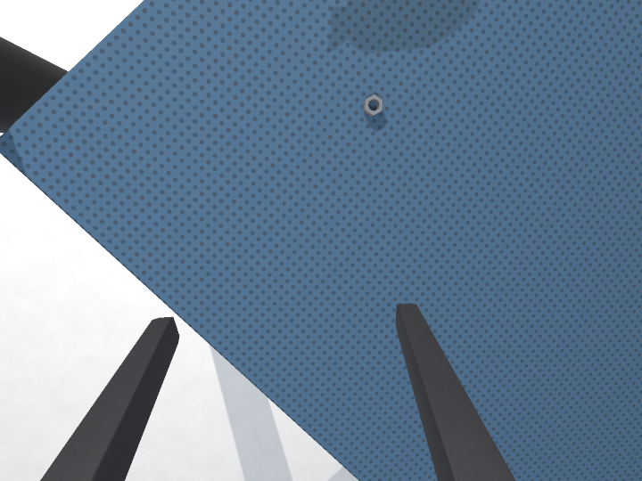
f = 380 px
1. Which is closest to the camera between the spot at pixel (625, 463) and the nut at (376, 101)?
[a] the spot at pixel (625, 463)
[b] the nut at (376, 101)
[b]
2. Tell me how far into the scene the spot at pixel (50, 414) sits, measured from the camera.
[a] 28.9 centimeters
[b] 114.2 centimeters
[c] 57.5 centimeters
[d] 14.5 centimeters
[b]
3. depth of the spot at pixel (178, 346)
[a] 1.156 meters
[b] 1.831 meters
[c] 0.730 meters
[a]
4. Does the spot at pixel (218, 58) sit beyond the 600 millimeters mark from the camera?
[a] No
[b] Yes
[a]
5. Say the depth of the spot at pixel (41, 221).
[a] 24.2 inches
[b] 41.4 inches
[b]
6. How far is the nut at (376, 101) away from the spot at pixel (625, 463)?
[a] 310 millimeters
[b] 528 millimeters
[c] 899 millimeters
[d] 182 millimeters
[b]
